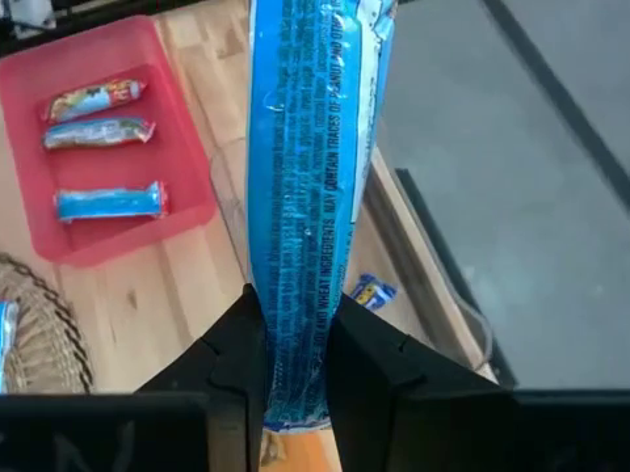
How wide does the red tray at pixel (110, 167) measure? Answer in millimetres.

approx. 200 mm

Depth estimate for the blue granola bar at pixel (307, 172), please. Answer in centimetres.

approx. 7.9 cm

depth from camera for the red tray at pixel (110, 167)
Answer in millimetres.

approx. 497 mm

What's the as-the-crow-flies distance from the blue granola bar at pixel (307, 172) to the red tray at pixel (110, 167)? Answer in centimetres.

approx. 46.0 cm

